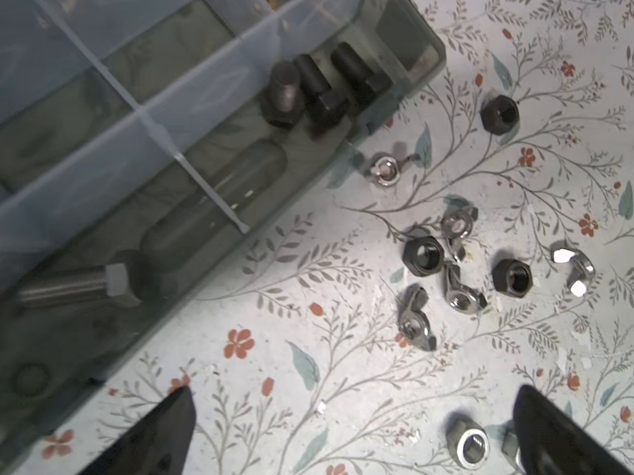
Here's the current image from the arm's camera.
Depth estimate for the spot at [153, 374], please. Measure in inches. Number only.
7.3

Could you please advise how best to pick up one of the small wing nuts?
Pinch it gently by its wings

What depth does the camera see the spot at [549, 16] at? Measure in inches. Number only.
9.6

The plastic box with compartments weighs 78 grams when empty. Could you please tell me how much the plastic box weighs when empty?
78 grams

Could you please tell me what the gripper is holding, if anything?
It doesn't appear to be holding anything

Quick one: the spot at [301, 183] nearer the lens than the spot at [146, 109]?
no

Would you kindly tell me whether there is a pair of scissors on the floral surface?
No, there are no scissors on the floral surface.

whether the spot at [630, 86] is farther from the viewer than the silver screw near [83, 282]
yes

